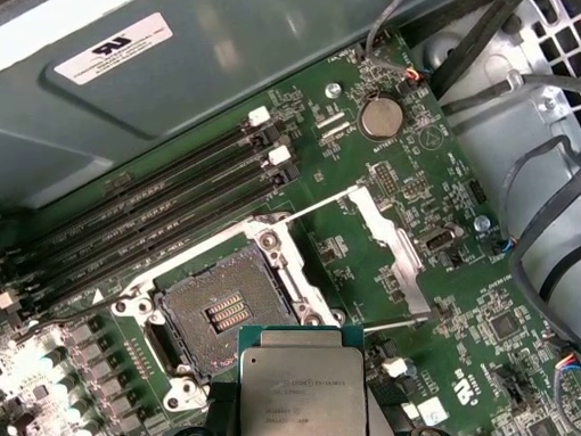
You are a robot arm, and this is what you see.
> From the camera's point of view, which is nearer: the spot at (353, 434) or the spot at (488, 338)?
The spot at (353, 434).
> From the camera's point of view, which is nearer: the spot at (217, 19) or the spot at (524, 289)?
The spot at (217, 19).
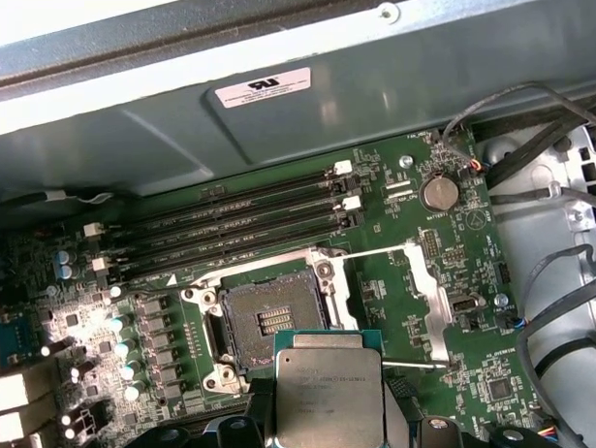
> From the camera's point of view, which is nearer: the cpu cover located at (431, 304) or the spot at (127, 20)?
The spot at (127, 20).
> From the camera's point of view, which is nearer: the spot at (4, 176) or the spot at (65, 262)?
The spot at (4, 176).
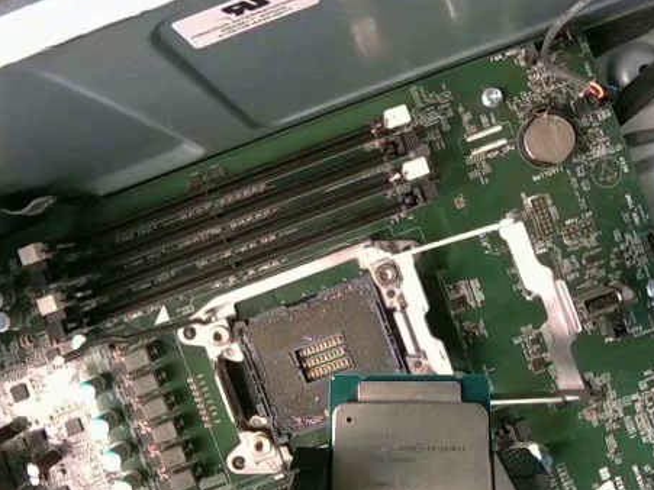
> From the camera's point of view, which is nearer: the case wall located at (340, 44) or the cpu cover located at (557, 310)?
The case wall.
